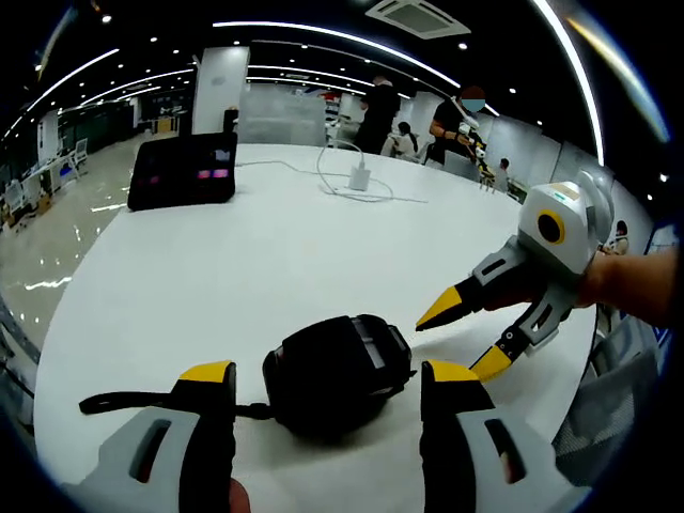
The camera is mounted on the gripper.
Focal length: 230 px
Along the viewing direction, how far away is the spot at (242, 261) in inches? Answer in a sentence.
Answer: The camera's distance to the spot at (242, 261) comes out to 10.4 in.
Along the viewing direction, how far away is the spot at (485, 200) in inches? Answer in a sentence.
Answer: The camera's distance to the spot at (485, 200) comes out to 35.4 in.
Along the viewing direction, how far away is the spot at (202, 115) in inches? Answer in a sentence.
Answer: The camera's distance to the spot at (202, 115) comes out to 130.5 in.
Along the viewing direction, how far away is the spot at (184, 265) in inches? Answer in a sentence.
Answer: The camera's distance to the spot at (184, 265) comes out to 9.3 in.
